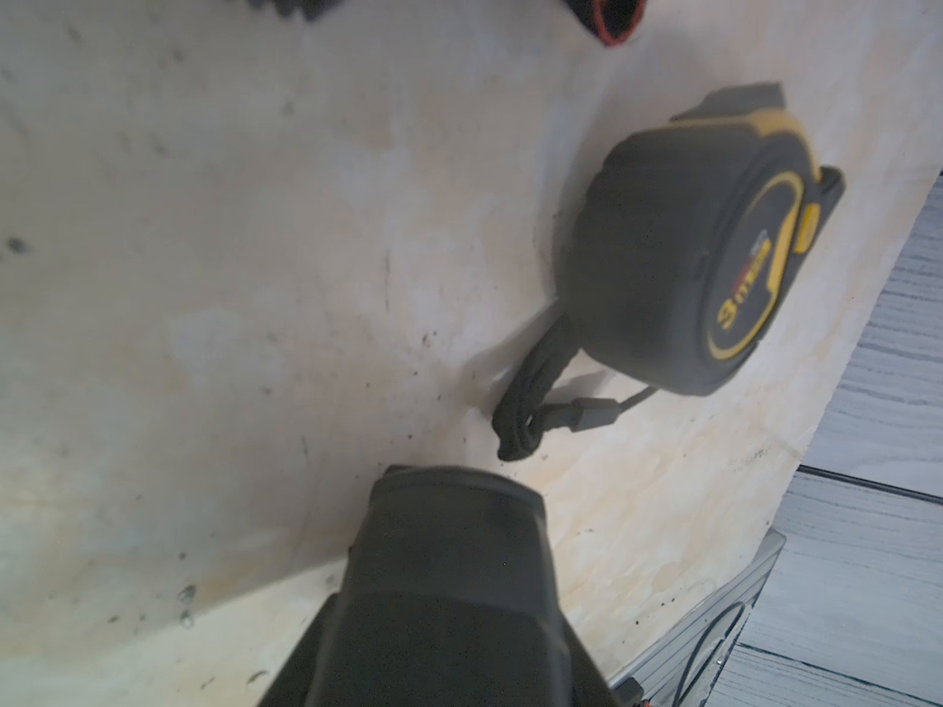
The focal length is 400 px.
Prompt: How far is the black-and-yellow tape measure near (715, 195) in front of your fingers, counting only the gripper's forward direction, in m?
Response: 0.016

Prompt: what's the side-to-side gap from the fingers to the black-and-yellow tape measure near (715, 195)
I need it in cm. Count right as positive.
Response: +5.0

